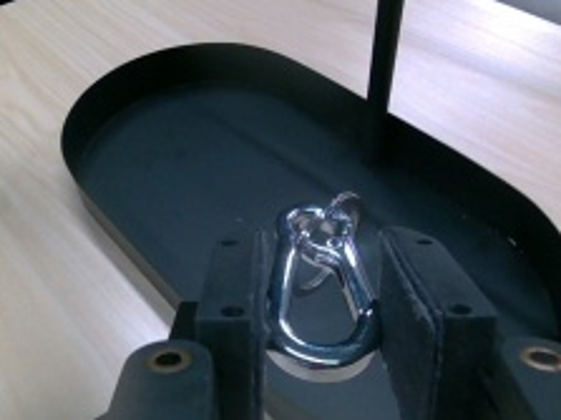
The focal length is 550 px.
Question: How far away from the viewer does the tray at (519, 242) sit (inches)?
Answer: 10.7 in

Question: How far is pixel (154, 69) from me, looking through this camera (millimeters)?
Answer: 364 mm

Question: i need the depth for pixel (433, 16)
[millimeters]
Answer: 445 mm

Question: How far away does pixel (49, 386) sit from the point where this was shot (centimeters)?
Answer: 23.0 cm

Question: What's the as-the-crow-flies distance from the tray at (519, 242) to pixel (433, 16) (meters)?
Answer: 0.243 m

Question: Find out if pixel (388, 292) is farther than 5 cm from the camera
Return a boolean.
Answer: True

